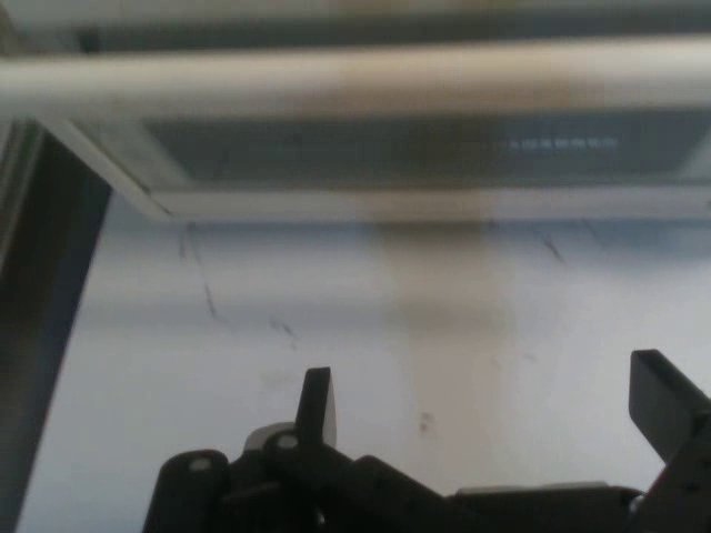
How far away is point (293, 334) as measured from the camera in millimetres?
521

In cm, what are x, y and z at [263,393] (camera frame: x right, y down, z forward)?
(-7.0, 9.7, 51.1)

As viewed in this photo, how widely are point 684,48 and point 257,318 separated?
1.217ft

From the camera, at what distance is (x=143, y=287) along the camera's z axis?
545 mm

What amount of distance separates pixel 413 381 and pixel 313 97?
0.986ft

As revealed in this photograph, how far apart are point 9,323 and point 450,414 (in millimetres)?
413

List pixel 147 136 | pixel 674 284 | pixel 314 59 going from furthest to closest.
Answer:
pixel 674 284
pixel 147 136
pixel 314 59

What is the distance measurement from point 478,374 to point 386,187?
155 mm

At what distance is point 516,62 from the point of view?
9.28 inches

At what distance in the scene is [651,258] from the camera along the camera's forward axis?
1.664ft

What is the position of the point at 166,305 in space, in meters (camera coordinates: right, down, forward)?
(-0.152, 0.032, 0.538)

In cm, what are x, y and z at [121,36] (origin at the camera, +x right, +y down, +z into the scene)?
(-10.4, -10.2, 29.9)

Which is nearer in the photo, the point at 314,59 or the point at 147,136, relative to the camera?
the point at 314,59

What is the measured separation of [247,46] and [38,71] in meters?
0.089

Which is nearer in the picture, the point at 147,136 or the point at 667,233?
the point at 147,136

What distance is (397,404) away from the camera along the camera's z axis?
1.636 ft

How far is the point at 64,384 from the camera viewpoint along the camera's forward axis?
1.743 ft

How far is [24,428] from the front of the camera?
577mm

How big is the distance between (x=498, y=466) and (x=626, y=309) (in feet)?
0.490

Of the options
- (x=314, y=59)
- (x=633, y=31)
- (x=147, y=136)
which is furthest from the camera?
(x=147, y=136)

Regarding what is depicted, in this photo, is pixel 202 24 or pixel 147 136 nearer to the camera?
pixel 202 24

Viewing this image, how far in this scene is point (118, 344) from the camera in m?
0.535

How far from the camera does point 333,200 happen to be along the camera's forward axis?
49.1 centimetres
